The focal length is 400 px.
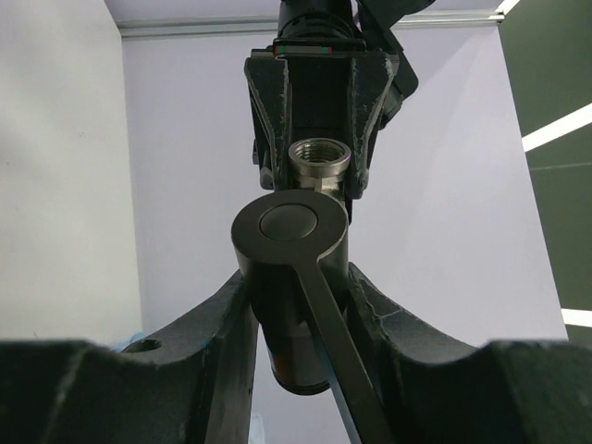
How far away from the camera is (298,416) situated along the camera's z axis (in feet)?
2.60

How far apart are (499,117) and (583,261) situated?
50.9 centimetres

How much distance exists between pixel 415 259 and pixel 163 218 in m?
0.55

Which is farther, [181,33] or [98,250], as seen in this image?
[181,33]

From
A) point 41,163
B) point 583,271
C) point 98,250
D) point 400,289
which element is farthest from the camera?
point 583,271

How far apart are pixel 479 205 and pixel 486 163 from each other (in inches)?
4.25

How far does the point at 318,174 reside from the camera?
159 millimetres

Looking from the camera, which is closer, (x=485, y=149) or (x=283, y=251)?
(x=283, y=251)

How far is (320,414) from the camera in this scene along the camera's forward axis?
2.622ft

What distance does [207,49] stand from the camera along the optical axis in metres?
0.90

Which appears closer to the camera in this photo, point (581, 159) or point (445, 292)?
point (445, 292)

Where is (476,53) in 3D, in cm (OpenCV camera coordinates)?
(45.7, -42.6, 99.4)

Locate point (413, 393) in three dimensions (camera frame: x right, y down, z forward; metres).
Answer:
(0.016, 0.023, 0.052)

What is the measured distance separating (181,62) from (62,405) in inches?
37.87

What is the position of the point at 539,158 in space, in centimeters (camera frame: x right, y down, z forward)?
(71.5, -18.6, 115.0)

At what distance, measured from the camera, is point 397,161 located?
917 mm

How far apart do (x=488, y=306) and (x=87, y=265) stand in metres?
0.80

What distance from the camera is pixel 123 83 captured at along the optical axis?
2.734 ft

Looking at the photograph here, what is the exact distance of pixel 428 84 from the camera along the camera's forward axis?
3.159 ft

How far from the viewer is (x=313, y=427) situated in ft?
2.60

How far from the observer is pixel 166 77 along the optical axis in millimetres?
881

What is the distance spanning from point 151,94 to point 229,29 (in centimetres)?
23.2

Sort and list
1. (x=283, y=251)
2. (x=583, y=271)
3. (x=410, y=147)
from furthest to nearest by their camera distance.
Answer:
(x=583, y=271), (x=410, y=147), (x=283, y=251)
